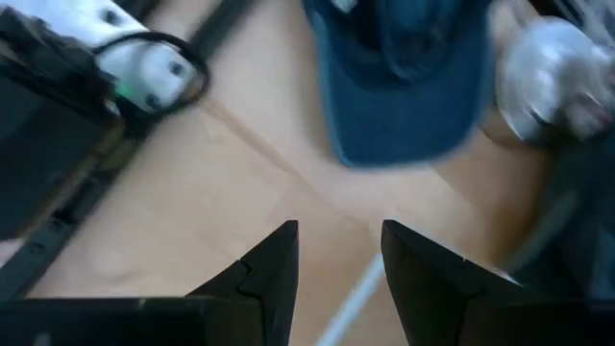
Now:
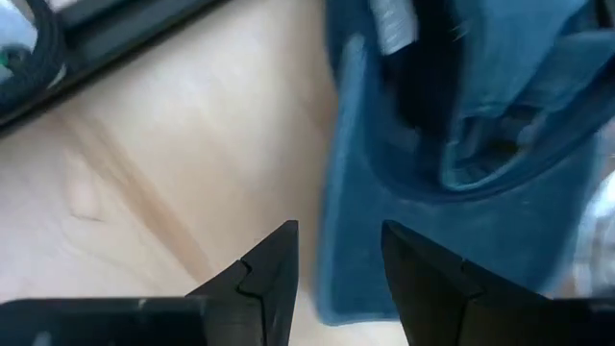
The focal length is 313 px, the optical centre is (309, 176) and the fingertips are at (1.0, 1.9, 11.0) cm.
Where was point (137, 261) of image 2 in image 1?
[240, 158]
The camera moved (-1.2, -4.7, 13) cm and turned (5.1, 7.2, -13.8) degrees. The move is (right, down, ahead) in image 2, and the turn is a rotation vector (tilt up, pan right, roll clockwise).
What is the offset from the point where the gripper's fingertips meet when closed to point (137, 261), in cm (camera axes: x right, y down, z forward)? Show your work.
In image 1: (240, 158)
Lens distortion: small
Corrected for the turn = (240, 158) rotated by (-5.1, -7.2, 13.8) degrees = (201, 164)
Disparity in y = 164 − 261 = -97 px
Pixels from centre = 164 − 176 = -12 px
Depth = (focal length × move down − pixels from centre × move ahead) / disparity = (313 × (-4.7) − (-12) × 13) / (-97) = (-1471.1 − (-156)) / (-97) = -1315.1 / (-97) = 13.6 cm
Right of the camera = (x − centre x) × depth / focal length = (137 − 309) × 13.6 / 313 = -7.5 cm
Down from the camera = (y − centre y) × depth / focal length = (261 − 176) × 13.6 / 313 = 3.7 cm
From the fingertips = (right, down, depth) − fingertips = (-7.5, 3.7, 13.6) − (1.0, 1.9, 11.0) = (-8.5, 1.8, 2.6) cm
Would closing now pinch that exact spot? no
